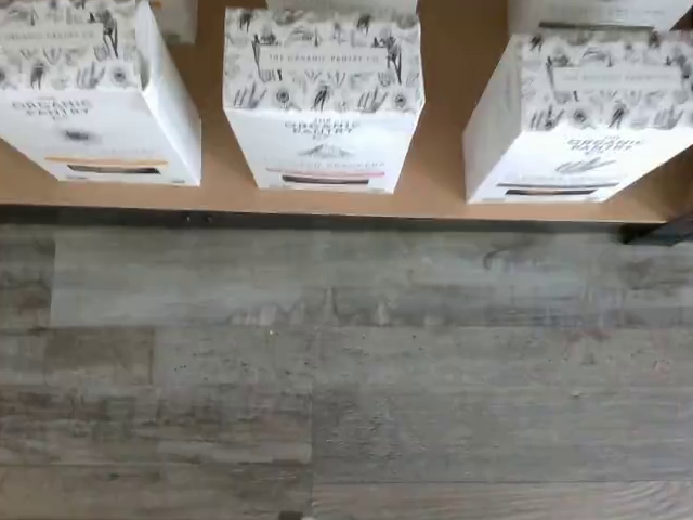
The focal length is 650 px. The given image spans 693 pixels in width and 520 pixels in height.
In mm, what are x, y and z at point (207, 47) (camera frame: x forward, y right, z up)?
(596, -135, 204)

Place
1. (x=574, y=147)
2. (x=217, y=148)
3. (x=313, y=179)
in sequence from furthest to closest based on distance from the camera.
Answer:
(x=217, y=148) → (x=313, y=179) → (x=574, y=147)

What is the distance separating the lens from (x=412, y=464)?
0.60m

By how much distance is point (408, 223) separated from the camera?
25.35 inches

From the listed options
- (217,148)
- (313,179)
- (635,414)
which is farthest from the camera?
(635,414)

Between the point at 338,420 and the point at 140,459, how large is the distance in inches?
7.22

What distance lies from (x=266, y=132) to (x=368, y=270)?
0.24m

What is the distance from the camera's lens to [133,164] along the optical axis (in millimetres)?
513

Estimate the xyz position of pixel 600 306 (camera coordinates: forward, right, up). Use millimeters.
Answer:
(637, 238, -33)

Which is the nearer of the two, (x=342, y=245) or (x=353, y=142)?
(x=353, y=142)

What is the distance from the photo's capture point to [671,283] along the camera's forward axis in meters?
0.64

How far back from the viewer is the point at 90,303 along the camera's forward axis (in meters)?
0.62

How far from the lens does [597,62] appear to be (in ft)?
1.31

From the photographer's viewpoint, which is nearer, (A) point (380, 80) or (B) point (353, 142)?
(A) point (380, 80)

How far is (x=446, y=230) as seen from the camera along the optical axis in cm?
64.6

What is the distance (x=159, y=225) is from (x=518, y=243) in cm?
35.1

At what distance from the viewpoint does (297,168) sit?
0.50 m

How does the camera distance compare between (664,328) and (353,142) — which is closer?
(353,142)

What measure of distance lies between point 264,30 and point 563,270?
38.4cm

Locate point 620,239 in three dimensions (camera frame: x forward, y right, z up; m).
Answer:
(0.649, 0.262, 0.032)

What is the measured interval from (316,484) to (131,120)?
1.166 ft

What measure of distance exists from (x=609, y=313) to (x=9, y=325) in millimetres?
570

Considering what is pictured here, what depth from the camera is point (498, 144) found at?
17.67 inches
